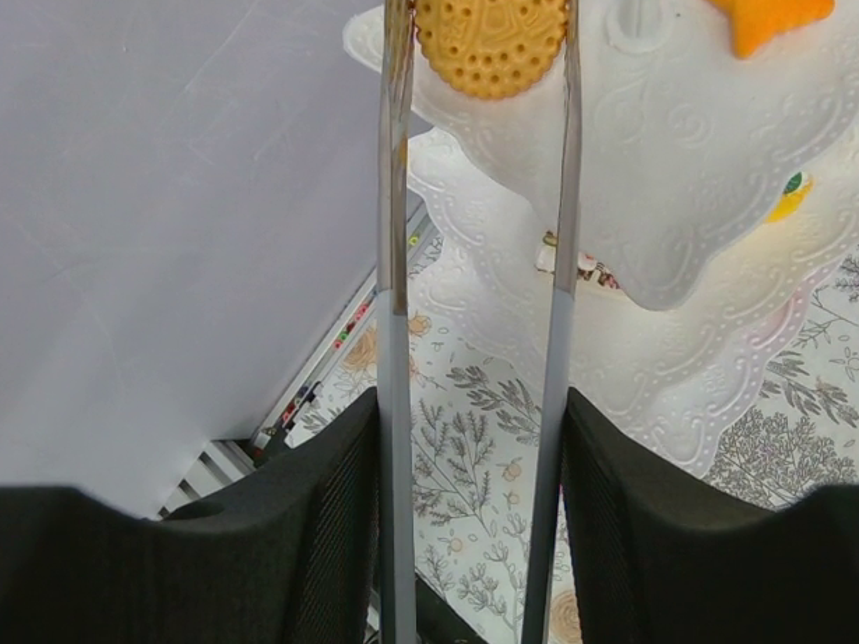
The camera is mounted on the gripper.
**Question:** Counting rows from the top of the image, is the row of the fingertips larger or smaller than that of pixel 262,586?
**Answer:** smaller

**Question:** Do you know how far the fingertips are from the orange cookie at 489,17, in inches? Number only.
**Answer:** 3.5

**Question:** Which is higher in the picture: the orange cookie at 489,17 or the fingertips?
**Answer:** the orange cookie at 489,17

